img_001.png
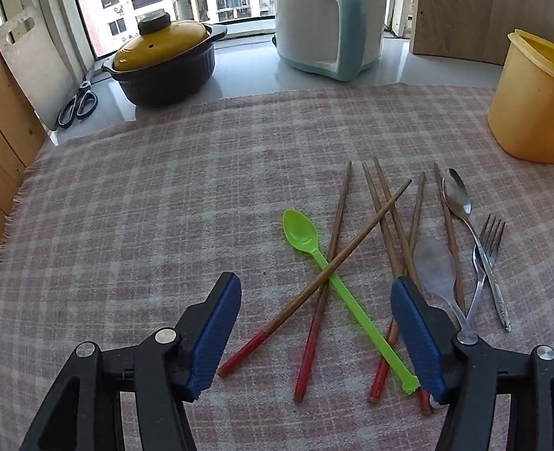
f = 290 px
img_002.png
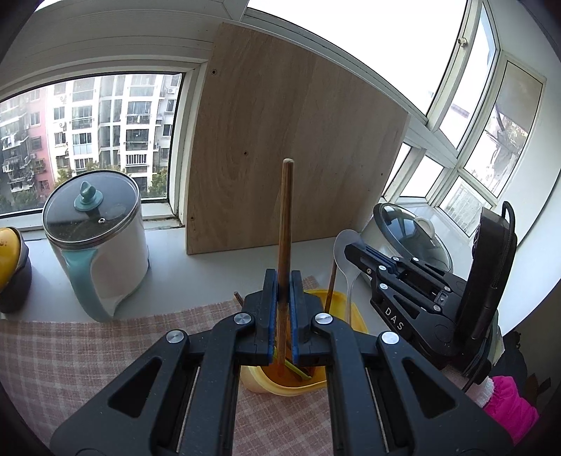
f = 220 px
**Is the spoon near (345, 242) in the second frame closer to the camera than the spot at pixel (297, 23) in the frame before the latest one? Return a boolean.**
True

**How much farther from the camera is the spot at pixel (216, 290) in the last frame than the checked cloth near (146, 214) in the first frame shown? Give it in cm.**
8.8 cm.

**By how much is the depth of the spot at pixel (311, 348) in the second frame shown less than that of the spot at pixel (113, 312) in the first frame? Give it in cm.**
15.1 cm.

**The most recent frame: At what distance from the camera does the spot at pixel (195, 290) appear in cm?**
Roughly 34.3 cm.

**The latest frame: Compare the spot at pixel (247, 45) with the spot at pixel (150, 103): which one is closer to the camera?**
The spot at pixel (247, 45).

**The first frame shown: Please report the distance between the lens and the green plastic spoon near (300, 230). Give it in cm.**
Roughly 23.9 cm.

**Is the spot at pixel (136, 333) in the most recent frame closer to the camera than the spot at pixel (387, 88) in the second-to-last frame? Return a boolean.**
True

